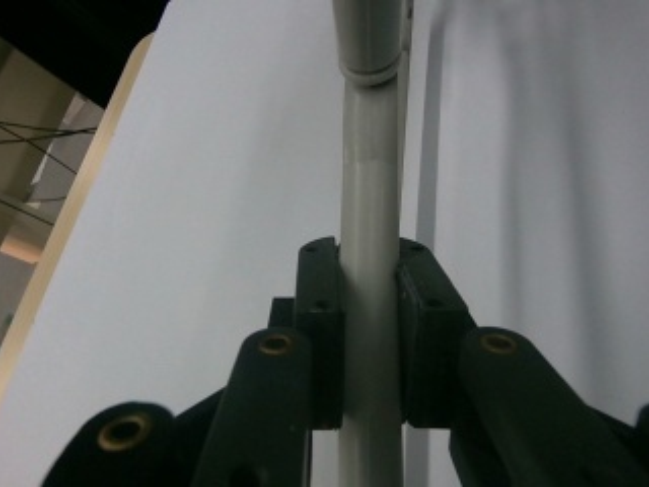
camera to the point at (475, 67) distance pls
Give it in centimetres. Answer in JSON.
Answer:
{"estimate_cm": 23.6}
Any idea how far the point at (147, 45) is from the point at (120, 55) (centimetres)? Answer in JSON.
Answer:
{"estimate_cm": 88.7}
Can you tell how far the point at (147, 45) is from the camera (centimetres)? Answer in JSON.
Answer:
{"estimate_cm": 55.7}
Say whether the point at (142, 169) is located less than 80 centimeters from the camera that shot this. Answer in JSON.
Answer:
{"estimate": true}
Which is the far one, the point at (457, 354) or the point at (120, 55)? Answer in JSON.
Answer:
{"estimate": "point at (120, 55)"}
